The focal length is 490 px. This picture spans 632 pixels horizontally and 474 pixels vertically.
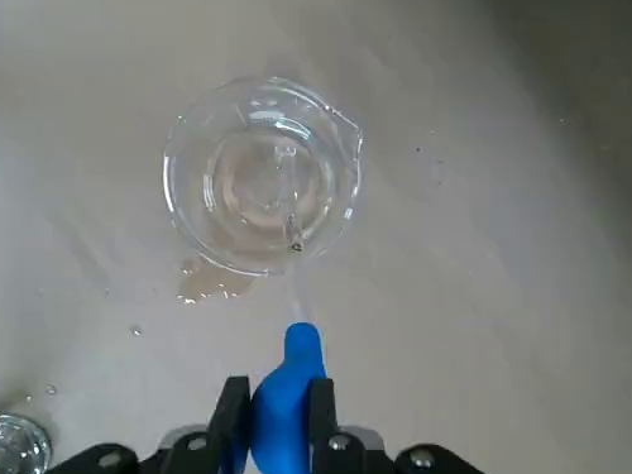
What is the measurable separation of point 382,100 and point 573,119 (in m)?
0.140

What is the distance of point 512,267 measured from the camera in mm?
357

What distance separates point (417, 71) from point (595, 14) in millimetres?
136

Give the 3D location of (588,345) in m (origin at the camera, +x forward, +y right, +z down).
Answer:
(0.365, 0.202, 0.081)

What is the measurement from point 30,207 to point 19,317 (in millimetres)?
78

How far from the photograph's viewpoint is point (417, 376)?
35.8 centimetres

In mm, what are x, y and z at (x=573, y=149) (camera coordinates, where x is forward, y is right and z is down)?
(354, 186, -63)

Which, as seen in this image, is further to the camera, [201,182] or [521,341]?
[521,341]

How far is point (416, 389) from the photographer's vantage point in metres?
0.359

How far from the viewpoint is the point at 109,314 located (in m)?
0.342

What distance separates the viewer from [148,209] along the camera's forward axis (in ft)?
1.111

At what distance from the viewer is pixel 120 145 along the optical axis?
0.335m

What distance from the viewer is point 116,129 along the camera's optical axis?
1.095ft

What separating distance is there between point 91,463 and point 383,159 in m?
0.282

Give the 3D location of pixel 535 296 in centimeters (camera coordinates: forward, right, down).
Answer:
(36.0, 16.0, 4.3)

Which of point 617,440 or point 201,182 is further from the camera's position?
point 617,440

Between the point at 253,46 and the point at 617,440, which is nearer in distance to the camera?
the point at 253,46

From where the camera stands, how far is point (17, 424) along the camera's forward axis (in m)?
0.343

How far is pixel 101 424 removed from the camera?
0.347 meters

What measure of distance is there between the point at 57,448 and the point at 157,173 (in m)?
0.209

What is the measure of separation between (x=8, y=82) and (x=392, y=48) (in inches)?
10.47
